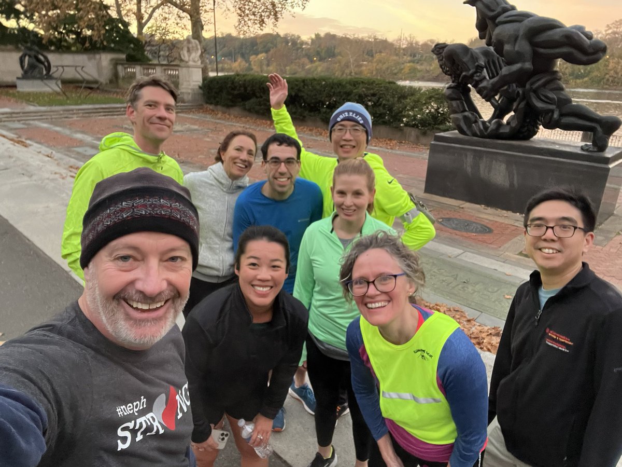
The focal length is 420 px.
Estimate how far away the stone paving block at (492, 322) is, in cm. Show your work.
Opposite edges: (475, 318), (503, 327)
Real size ≈ 28.9 cm
Size in the image = √((503 − 475)² + (327 − 318)²) = 29 px
Depth = focal length × real size ÷ size in the image = 420 × 28.9 ÷ 29 = 418.6 cm
